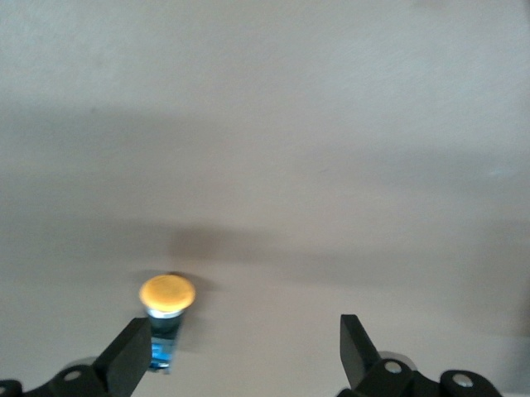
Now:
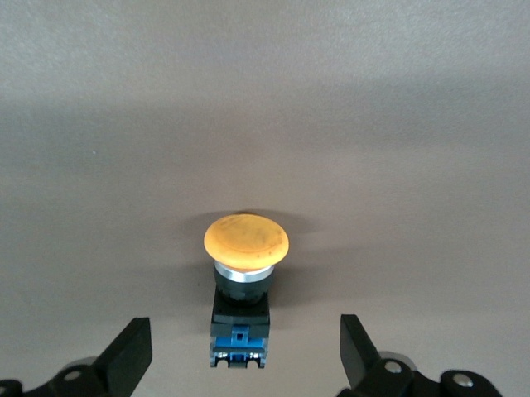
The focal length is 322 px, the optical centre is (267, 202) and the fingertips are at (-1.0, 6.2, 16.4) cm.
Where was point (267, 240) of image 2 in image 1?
[180, 295]
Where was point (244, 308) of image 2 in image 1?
[161, 334]
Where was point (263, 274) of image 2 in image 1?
[175, 314]
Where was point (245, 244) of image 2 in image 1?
[165, 296]
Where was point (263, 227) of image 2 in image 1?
[180, 286]
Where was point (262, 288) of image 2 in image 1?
[173, 322]
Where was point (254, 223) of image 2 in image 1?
[175, 283]
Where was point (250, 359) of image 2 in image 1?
[159, 367]
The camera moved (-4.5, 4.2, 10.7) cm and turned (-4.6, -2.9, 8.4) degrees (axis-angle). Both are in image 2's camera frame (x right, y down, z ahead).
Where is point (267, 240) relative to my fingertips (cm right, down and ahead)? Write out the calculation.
Same point in image 1: (180, 295)
Lens distortion: small
Corrected for the turn = (180, 295) rotated by (4.6, 2.9, -8.4) degrees = (211, 277)
Shift in x = 211 − 267 = -56 px
Pixels from centre = 211 − 267 = -56 px
Depth = (focal length × move right − pixels from centre × move ahead) / shift = (322 × (-4.5) − (-56) × 10.7) / (-56) = (-1449 − (-599.2)) / (-56) = -849.8 / (-56) = 15.2 cm
Right of the camera = (x − centre x) × depth / focal length = (267 − 267) × 15.2 / 322 = 0.0 cm
Down from the camera = (y − centre y) × depth / focal length = (240 − 202) × 15.2 / 322 = 1.8 cm
Offset = (right, down, depth) − fingertips = (0.0, 1.8, 15.2) − (-1.0, 6.2, 16.4) = (1.0, -4.4, -1.2) cm
Between the fingers? no
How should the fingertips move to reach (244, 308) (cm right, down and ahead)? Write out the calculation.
Same point in image 1: (161, 334)
Lens distortion: small
Corrected for the turn = (161, 334) rotated by (4.6, 2.9, -8.4) degrees = (199, 315)
Shift in x = 199 − 244 = -45 px
Pixels from centre = 199 − 267 = -68 px
Depth = (focal length × move right − pixels from centre × move ahead) / shift = (322 × (-4.5) − (-68) × 10.7) / (-45) = (-1449 − (-727.6)) / (-45) = -721.4 / (-45) = 16.0 cm
Right of the camera = (x − centre x) × depth / focal length = (244 − 267) × 16.0 / 322 = -1.1 cm
Down from the camera = (y − centre y) × depth / focal length = (308 − 202) × 16.0 / 322 = 5.3 cm
Offset = (right, down, depth) − fingertips = (-1.1, 5.3, 16.0) − (-1.0, 6.2, 16.4) = (-0.1, -0.9, -0.4) cm
Between the fingers? yes
